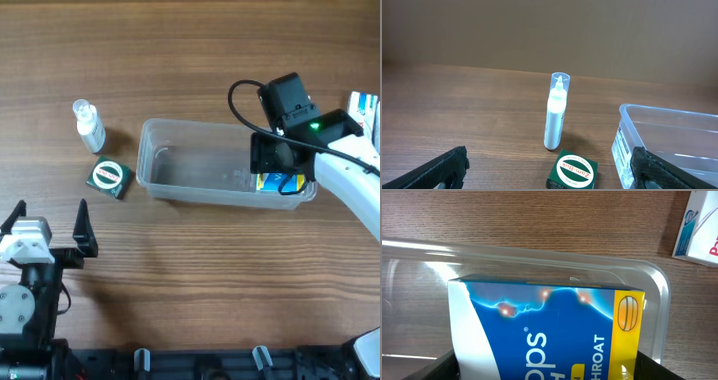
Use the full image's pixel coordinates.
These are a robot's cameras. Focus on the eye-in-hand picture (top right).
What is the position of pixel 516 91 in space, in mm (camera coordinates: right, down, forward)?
(-99, -10, 494)

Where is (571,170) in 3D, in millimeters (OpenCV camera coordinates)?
(32, 114, 257)

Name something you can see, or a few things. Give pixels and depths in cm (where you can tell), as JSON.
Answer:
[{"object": "small clear spray bottle", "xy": [555, 116]}, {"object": "green Zam-Buk box", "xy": [573, 170], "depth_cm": 25.7}]

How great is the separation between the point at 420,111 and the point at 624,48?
62.1 cm

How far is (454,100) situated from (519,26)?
11.83 inches

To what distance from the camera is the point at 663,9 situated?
529 mm

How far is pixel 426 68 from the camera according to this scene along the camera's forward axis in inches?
22.36

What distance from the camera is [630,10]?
52.9 centimetres

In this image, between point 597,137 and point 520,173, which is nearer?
point 520,173

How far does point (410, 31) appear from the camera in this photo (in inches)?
21.64

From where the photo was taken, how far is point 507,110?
1.352 ft

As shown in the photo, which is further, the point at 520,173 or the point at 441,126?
the point at 441,126

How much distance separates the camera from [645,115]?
29.0 centimetres

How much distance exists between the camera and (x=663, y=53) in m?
0.603

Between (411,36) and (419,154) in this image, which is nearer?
(419,154)

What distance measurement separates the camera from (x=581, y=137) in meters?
0.357

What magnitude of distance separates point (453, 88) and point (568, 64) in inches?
14.96

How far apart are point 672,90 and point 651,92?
11.0 centimetres
